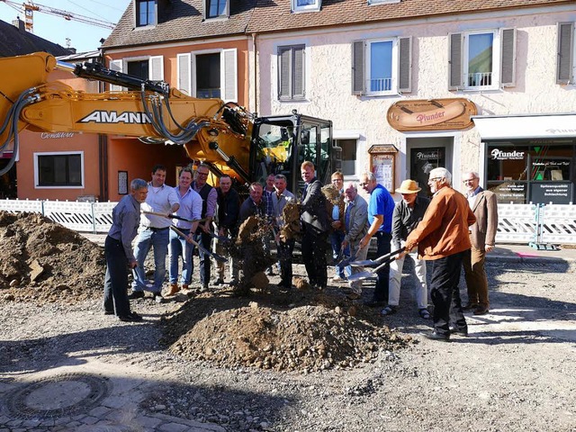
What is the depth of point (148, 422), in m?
3.51
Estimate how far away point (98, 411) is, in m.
3.68
